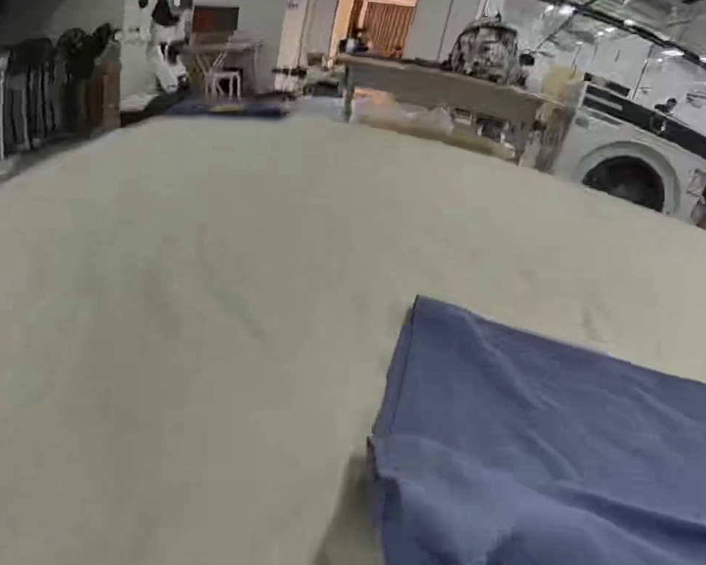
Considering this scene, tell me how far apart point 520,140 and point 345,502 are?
5.877 ft

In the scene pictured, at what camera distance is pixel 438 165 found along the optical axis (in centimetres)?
78.3

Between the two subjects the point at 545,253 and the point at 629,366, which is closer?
the point at 629,366

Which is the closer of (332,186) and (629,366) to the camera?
(629,366)

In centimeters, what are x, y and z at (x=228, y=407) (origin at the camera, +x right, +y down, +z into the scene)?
(-7.7, 7.0, 24.0)

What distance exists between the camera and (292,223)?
1.490ft

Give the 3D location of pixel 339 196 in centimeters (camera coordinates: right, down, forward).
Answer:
(-2.1, -11.0, 54.2)

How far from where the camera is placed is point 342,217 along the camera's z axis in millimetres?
480

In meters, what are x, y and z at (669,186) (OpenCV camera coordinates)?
(1.154, -0.445, 1.278)

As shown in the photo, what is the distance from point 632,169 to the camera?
1.324 metres

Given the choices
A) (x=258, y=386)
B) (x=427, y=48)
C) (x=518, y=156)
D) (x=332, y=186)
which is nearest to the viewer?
(x=258, y=386)

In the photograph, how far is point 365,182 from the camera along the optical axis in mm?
605

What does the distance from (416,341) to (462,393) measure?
0.084 m

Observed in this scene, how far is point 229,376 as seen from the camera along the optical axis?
0.262m

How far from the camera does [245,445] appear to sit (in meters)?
0.219

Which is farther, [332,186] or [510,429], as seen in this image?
[332,186]

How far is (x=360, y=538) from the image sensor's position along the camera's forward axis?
6.89 inches

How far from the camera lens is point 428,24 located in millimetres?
5413

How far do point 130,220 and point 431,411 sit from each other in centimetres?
39.8

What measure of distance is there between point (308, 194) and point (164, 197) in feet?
0.589

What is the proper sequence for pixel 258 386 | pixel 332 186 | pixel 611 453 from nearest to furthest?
pixel 611 453
pixel 258 386
pixel 332 186

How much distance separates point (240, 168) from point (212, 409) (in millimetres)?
439

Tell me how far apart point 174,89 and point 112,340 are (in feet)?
12.085
